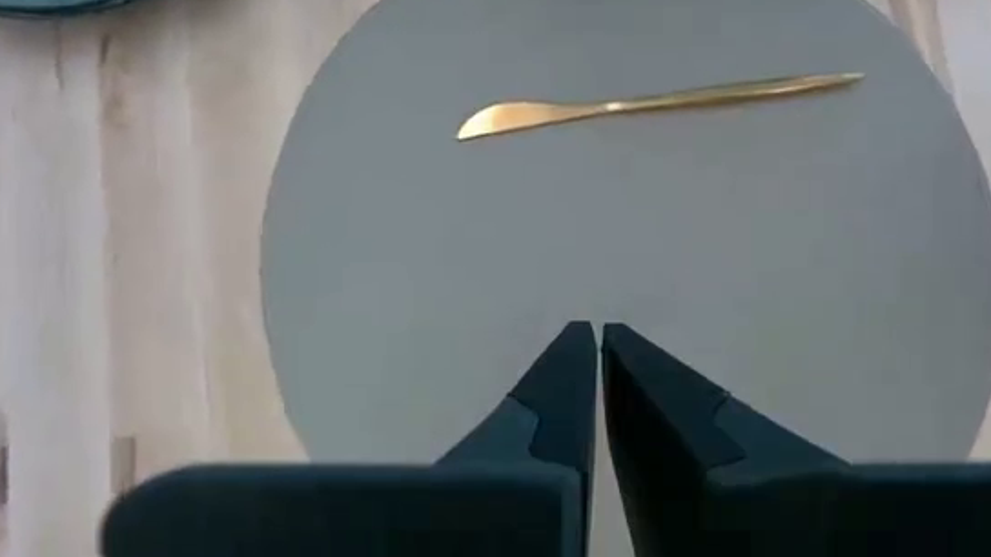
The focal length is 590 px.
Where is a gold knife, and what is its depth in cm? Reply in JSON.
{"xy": [507, 117], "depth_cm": 30.2}
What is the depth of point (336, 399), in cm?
27.8
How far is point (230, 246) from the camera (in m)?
0.285
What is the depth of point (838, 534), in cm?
3.8
